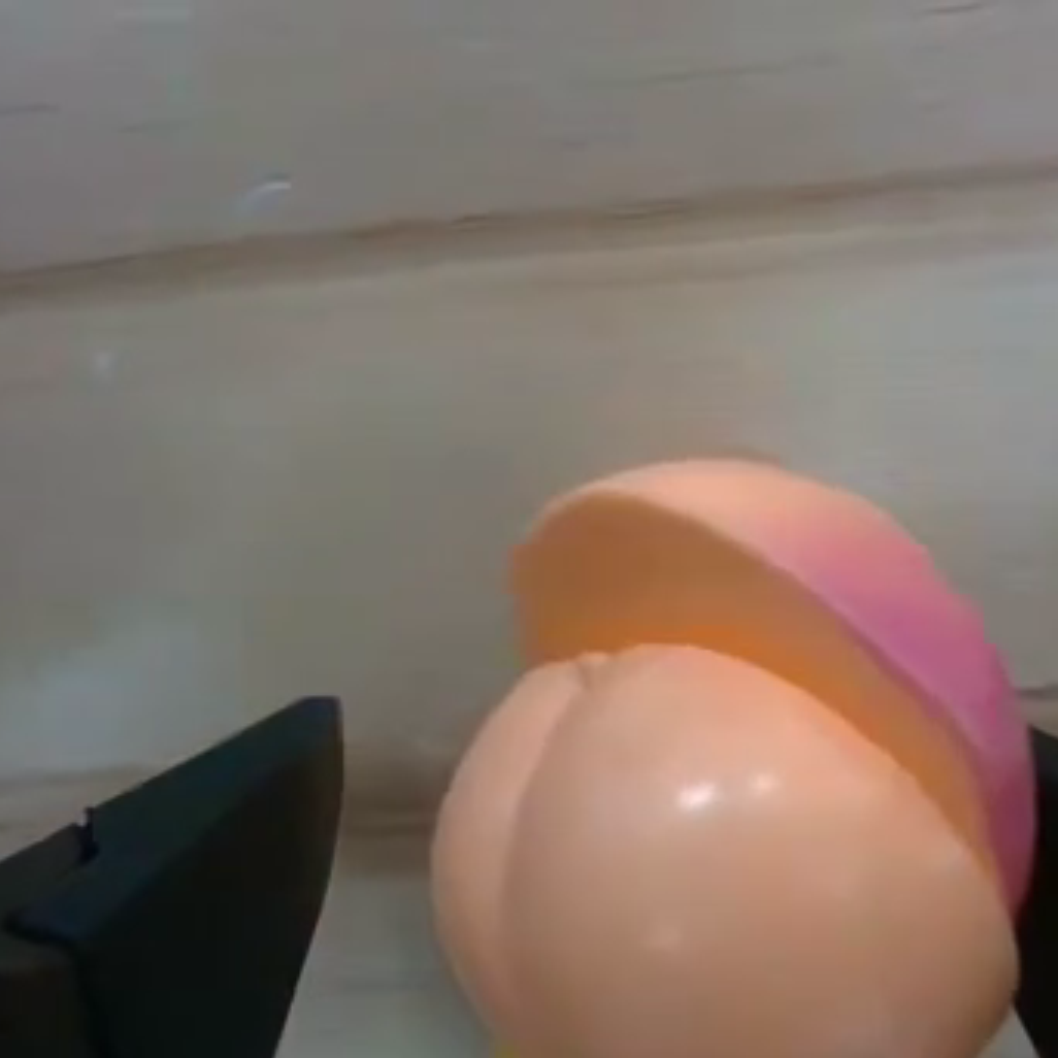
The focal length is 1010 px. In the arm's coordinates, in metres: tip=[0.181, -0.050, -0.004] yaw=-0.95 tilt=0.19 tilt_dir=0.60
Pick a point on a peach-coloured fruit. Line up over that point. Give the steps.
Peach-coloured fruit: pixel (725, 836)
Going straight down, the gripper lands at: (639, 741)
Error right in the picture ≈ 0.003 m
Error up in the picture ≈ 0.004 m
Picture right, in the arm's axes = (cos(yaw), sin(yaw)) = (cos(-0.95), sin(-0.95)) = (0.582, -0.813)
Picture up, in the arm's axes = (-sin(yaw), cos(yaw)) = (0.813, 0.582)
Move = error right * picture right + error up * picture up = 0.003 * (0.582, -0.813) + 0.004 * (0.813, 0.582) = (0.005, 0.000) m
Target = tip + move = (0.181, -0.050) + (0.005, 0.000) = (0.186, -0.050) m
Distance to move = sqrt(0.005^2 + 0.000^2) = 0.005 m
Lined up before the move (within 0.02 m)? 0.005 < 0.02, so yes
